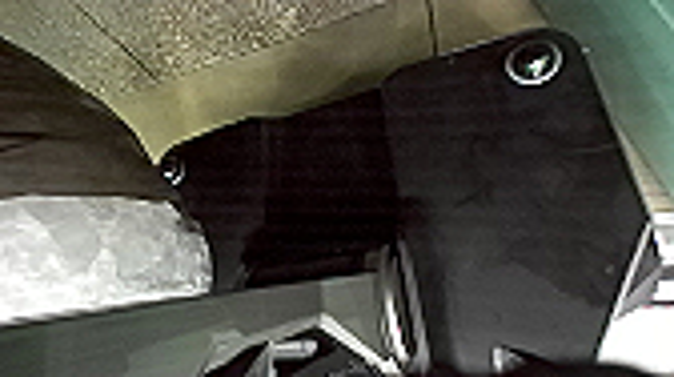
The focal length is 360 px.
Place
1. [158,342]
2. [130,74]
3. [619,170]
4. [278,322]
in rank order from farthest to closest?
[130,74] → [619,170] → [278,322] → [158,342]

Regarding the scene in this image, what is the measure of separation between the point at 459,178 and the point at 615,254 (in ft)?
0.540

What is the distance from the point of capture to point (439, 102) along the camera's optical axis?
45.0 centimetres

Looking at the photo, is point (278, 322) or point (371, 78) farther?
point (371, 78)

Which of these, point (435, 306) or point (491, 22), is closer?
point (435, 306)

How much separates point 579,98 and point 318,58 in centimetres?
54.3

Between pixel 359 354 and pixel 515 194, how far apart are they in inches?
9.43

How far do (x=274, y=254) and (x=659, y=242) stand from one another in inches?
16.71

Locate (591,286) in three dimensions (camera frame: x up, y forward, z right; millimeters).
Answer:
(-96, 353, 250)

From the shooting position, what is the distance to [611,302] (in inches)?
13.52

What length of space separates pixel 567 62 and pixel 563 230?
0.618 feet

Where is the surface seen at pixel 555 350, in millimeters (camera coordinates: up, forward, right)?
(-160, 354, 215)

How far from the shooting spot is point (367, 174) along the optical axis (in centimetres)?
47.0

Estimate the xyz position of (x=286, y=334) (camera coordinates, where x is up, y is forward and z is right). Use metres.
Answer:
(-0.091, 0.225, -0.030)

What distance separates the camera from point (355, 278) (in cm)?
31.2

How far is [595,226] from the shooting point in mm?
362

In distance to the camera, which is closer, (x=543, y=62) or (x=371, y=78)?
(x=543, y=62)

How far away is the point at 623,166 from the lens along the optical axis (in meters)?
0.363

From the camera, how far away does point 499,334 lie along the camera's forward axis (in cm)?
37.4

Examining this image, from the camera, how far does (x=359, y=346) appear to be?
305 mm

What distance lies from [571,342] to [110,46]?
1.128 m

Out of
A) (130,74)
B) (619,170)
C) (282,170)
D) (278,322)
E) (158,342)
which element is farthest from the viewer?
(130,74)

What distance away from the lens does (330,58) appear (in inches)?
31.03
